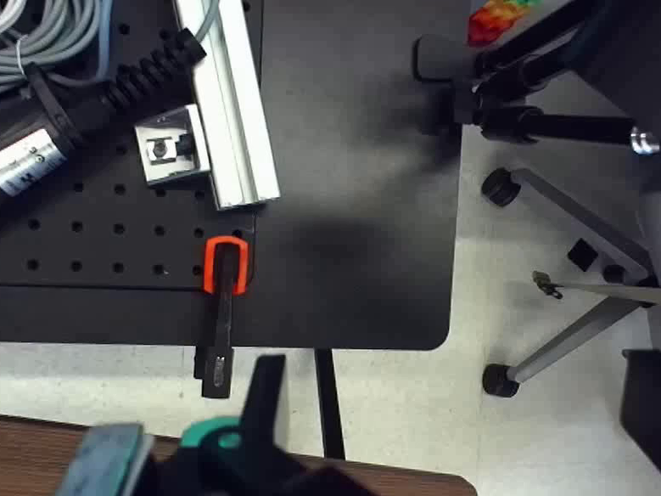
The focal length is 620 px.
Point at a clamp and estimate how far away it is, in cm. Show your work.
Pixel: (227, 249)
Opposite edges: (213, 397), (228, 236)
Apparent size = √((228 - 213)² + (397 - 236)²) = 162 px
True size ≈ 10.7 cm
Distance = focal length · true size / apparent size = 620 · 10.7 / 162 = 41.0 cm
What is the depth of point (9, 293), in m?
0.391
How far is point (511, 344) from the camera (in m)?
1.238
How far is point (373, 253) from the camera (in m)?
0.459
